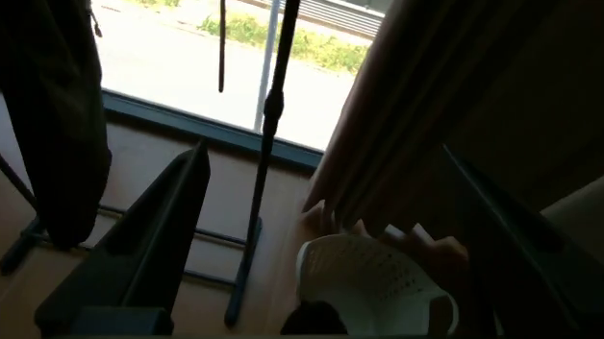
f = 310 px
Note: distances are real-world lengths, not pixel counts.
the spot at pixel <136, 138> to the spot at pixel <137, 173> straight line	0.18 meters.
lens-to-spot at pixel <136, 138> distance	1.30 meters.
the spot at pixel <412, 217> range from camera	1.44 meters.
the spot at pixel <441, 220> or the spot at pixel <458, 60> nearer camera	The spot at pixel <458, 60>.
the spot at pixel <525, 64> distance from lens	0.82 meters.
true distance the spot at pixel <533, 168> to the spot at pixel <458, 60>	0.58 meters.
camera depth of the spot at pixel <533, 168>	1.10 meters.
